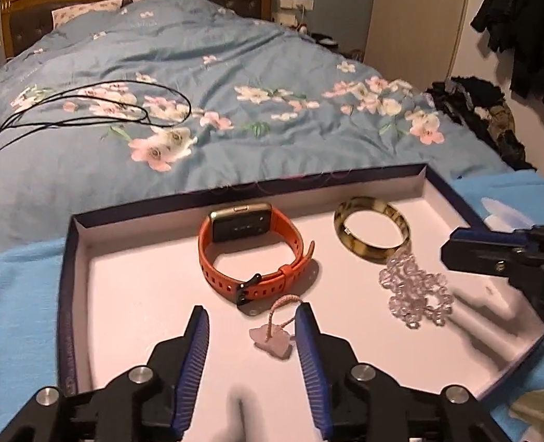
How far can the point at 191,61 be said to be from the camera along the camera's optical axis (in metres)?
0.901

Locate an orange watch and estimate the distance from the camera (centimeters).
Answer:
[250, 254], 21.0 centimeters

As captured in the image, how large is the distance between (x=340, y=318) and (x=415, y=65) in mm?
2223

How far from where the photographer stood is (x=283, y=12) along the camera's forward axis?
6.321ft

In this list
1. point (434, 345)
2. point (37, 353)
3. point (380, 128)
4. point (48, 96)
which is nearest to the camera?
point (37, 353)

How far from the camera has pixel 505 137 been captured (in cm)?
122.4

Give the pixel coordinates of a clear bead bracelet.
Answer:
(416,293)

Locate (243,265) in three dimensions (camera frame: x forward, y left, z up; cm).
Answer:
(20.3, 1.8, -2.8)

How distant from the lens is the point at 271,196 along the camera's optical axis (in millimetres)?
229

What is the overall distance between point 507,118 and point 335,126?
1266 millimetres

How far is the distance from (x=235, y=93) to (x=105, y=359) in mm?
716

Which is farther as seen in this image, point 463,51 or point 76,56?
point 463,51

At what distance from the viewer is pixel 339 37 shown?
2183 mm

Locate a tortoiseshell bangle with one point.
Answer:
(372, 228)

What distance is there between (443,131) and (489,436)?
0.736 m

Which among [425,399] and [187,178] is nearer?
[425,399]

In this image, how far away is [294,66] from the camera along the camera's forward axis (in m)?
0.915

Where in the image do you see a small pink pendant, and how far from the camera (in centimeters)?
(273,337), 16.3 centimeters

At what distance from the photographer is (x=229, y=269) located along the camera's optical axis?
19.9 cm

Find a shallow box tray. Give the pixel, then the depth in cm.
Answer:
(68, 311), 13.7 cm

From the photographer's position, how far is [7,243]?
0.895 ft

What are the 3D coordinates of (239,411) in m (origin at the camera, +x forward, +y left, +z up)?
(0.136, 0.015, -0.093)
